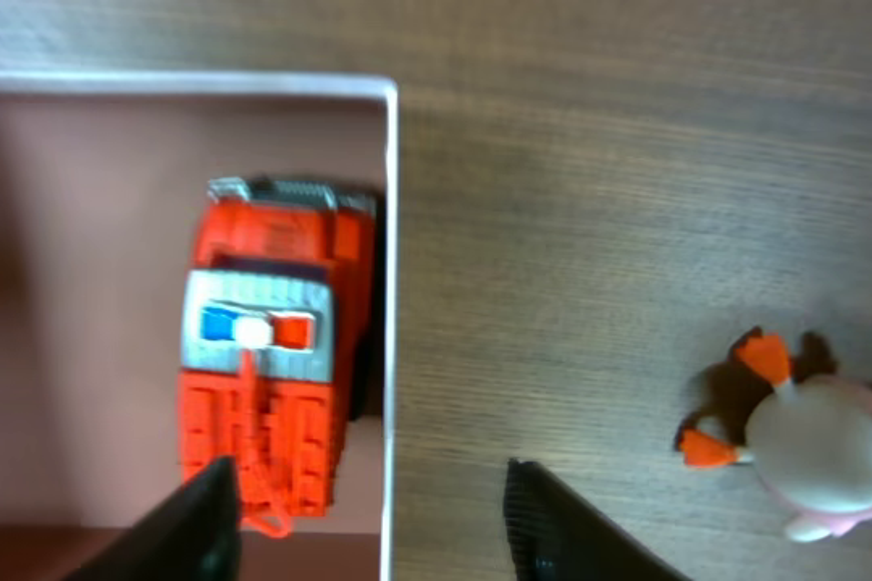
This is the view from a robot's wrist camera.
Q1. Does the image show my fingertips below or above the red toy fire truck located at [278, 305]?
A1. In the image, the fingertips are below the red toy fire truck located at [278, 305].

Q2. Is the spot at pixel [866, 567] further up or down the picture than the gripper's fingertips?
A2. The spot at pixel [866, 567] is further down in the picture.

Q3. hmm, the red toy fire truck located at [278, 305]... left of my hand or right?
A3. Left.

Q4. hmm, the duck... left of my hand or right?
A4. Right.

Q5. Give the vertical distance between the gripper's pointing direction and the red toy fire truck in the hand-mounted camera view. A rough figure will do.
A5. 1 centimeter up.

